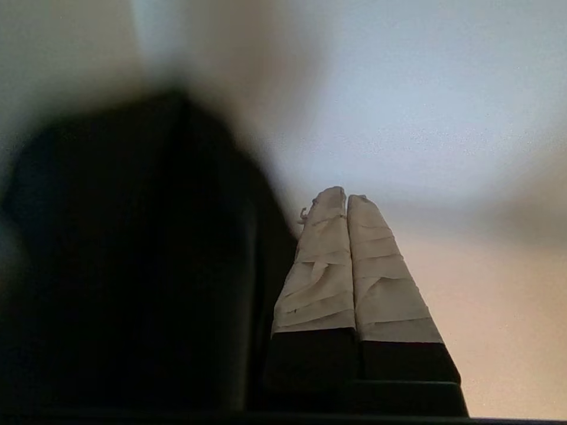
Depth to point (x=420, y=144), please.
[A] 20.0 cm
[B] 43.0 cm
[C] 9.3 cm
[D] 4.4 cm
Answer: B
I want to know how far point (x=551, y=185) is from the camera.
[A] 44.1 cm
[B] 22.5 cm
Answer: A
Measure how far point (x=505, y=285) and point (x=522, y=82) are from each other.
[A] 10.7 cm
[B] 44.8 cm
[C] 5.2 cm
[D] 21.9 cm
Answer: D
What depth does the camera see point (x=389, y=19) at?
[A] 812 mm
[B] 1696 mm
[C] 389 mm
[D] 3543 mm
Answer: C
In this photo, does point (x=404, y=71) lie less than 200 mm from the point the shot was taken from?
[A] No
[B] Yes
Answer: A
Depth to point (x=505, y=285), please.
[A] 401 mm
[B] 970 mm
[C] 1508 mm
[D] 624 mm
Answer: A
